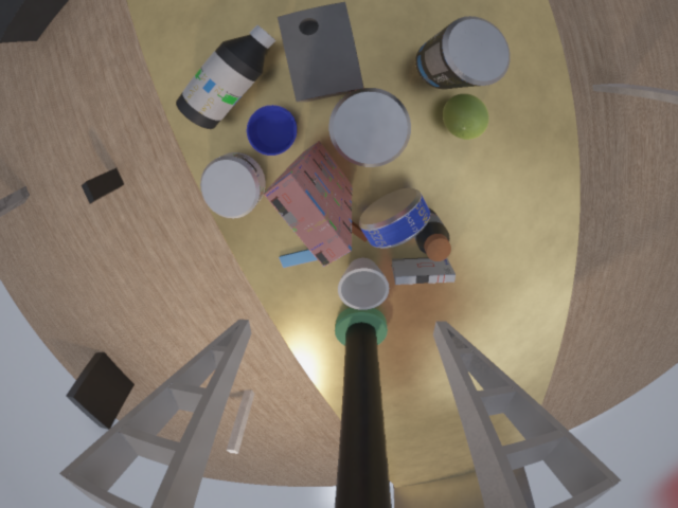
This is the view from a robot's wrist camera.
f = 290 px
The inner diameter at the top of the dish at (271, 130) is 2 in.
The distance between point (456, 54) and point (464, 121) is 4 in.
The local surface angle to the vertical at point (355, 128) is 90 degrees.
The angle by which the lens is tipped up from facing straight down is 29 degrees.
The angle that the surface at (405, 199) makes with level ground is 90 degrees.
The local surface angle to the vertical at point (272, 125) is 90 degrees.
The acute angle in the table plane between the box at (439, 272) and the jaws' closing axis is 4 degrees.
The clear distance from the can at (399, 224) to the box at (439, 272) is 2 in.
